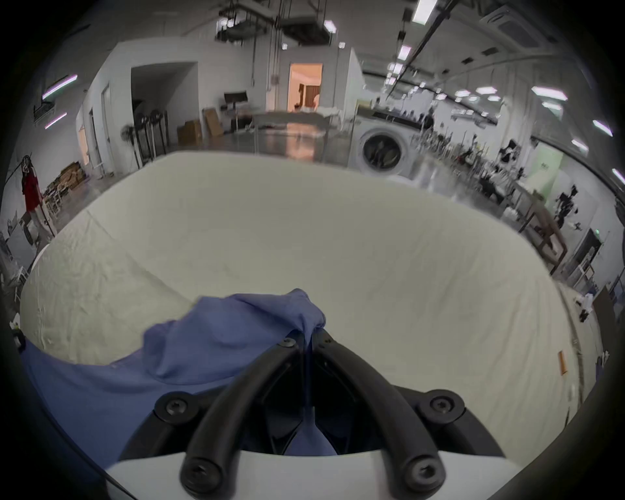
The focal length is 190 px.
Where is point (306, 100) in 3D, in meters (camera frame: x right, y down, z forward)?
(-0.207, -5.097, 4.927)

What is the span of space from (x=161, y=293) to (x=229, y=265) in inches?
4.65

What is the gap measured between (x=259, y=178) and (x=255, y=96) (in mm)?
6460

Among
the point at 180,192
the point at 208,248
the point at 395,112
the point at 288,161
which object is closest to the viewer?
the point at 208,248

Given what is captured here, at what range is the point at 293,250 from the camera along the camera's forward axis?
11.69 inches

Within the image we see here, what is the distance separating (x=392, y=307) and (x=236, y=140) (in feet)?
15.49

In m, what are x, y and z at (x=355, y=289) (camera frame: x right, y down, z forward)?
(0.060, 0.055, 0.252)

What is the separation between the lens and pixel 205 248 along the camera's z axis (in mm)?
284

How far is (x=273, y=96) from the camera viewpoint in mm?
4728

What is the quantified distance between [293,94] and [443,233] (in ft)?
23.13

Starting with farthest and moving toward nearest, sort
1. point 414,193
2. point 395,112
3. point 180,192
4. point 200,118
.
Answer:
point 200,118, point 395,112, point 414,193, point 180,192

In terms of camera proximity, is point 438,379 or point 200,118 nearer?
point 438,379

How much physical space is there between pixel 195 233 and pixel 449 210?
69.4 centimetres

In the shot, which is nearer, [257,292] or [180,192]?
[257,292]

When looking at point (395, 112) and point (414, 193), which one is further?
point (395, 112)

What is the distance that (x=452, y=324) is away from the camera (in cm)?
21.2

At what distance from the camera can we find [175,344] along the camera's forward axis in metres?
0.17

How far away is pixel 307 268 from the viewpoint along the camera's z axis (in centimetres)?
27.4

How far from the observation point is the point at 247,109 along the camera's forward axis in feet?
14.33

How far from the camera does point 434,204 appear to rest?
1.633 feet

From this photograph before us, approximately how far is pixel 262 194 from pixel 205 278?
0.861 ft

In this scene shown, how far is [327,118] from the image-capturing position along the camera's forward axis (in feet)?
4.25

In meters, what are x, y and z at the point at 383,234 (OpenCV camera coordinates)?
(0.141, -0.031, 0.348)
